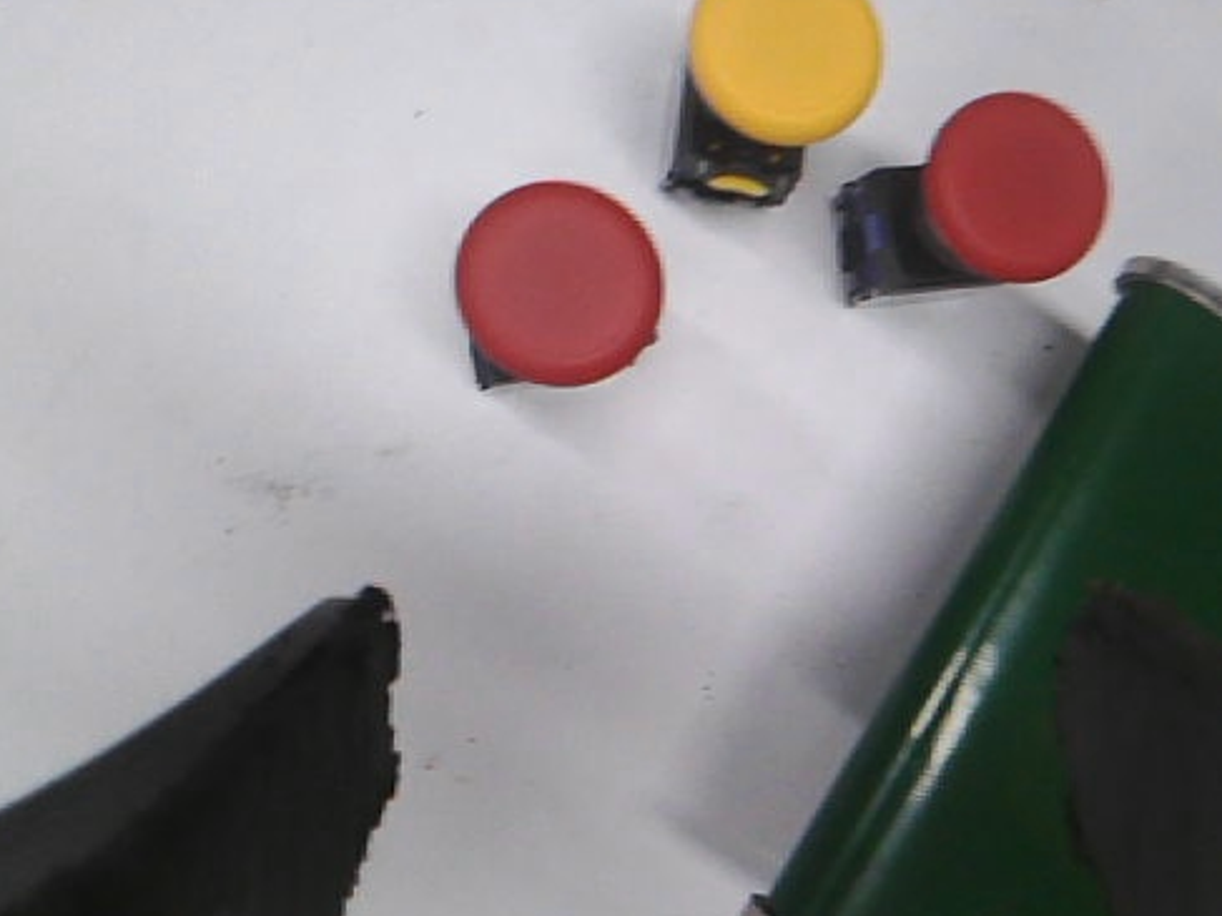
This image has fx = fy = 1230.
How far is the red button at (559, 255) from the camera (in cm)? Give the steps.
Physical size ≈ 3.8 cm
Opposite edges: (559, 181), (559, 385)
Size in pixels = 385 − 181 = 204 px
Distance = focal length × physical size / size in pixels = 1230 × 3.8 / 204 = 22.9 cm
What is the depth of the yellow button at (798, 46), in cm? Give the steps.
Physical size ≈ 3.7 cm
Opposite edges: (691, 46), (879, 46)
Size in pixels = 879 − 691 = 188 px
Distance = focal length × physical size / size in pixels = 1230 × 3.7 / 188 = 24.2 cm
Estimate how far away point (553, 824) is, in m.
0.29
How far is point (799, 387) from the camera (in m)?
0.31
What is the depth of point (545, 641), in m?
0.29
